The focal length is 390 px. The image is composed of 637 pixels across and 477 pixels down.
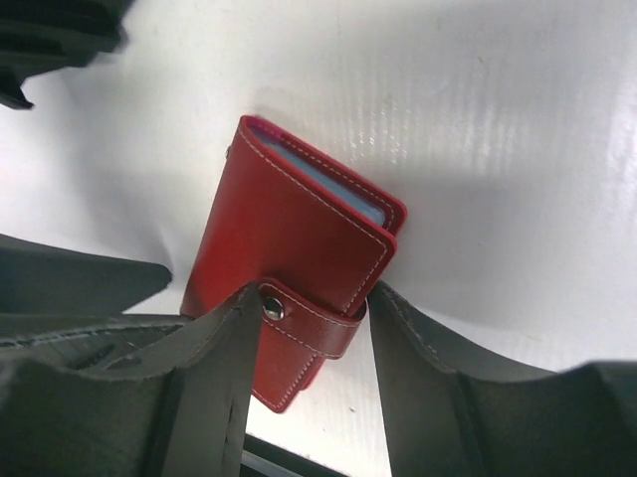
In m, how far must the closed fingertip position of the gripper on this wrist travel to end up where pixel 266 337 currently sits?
0.03

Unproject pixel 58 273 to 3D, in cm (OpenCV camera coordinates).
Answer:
(-12.3, 1.7, 17.9)

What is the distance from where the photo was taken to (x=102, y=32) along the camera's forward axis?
17.2cm

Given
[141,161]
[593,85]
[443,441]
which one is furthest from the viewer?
[141,161]

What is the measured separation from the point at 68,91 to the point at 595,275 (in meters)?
0.26

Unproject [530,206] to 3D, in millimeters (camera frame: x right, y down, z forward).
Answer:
(65, -10, 123)

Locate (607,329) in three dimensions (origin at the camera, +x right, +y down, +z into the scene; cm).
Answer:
(8.9, 2.9, 12.2)

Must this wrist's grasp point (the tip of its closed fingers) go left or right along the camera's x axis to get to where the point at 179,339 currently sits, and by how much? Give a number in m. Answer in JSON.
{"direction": "left", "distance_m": 0.031}

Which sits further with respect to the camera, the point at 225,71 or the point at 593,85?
the point at 225,71

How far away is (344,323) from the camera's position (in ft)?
0.45

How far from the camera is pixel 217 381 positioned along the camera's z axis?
84 millimetres

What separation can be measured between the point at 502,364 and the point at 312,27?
0.407 feet

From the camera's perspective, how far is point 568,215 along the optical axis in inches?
4.66

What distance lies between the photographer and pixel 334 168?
0.14 metres

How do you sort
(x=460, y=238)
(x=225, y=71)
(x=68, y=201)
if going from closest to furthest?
(x=460, y=238), (x=225, y=71), (x=68, y=201)

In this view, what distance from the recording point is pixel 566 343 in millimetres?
129

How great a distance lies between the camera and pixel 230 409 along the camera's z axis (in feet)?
0.31

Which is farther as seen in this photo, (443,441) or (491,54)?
(491,54)

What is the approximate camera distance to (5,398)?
3.2 centimetres

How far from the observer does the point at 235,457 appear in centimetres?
10.1

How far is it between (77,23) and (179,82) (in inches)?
1.77

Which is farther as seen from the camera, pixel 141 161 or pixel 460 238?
pixel 141 161

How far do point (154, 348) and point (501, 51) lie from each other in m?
0.12

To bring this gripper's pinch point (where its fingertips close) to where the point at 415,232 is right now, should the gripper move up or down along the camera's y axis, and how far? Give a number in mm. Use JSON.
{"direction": "up", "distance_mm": 20}

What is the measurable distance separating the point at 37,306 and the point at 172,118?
4.24 inches

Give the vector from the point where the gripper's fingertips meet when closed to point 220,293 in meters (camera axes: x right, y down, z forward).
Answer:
(-0.042, 0.006, 0.014)

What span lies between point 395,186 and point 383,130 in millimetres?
20
